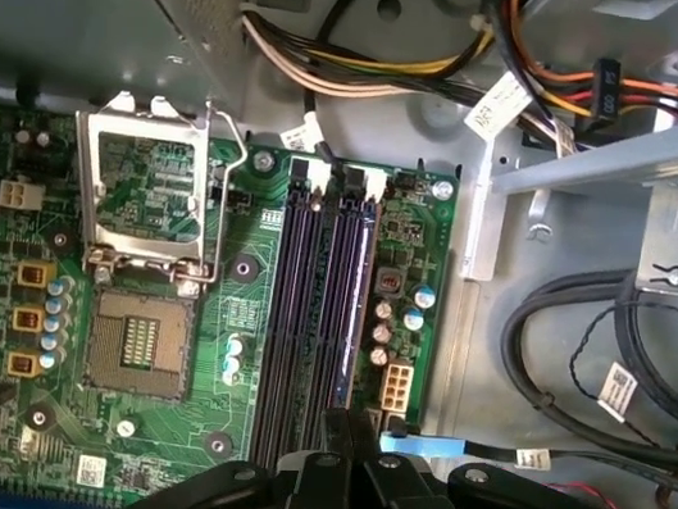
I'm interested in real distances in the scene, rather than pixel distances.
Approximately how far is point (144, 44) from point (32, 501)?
192mm

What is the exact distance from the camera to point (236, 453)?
0.208 meters

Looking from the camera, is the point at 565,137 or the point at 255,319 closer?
the point at 565,137

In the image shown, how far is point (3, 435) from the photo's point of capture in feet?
0.661

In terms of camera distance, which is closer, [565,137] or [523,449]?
[565,137]

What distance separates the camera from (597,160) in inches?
5.16

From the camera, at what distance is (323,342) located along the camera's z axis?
20.1 cm

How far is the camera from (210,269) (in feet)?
0.656

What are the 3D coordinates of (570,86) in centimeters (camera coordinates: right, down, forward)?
(8.3, -6.0, 18.6)

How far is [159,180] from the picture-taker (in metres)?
0.200

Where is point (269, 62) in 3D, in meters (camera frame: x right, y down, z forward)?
(-0.029, -0.079, 0.210)

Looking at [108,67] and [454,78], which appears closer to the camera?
[108,67]

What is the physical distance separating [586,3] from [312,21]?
0.104 metres

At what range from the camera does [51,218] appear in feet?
0.649

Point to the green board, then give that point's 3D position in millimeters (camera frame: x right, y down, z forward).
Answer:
(233, 341), at (-42, 35, 199)

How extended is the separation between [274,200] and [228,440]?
0.331ft

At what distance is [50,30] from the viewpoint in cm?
12.3

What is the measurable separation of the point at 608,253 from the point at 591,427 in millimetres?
74
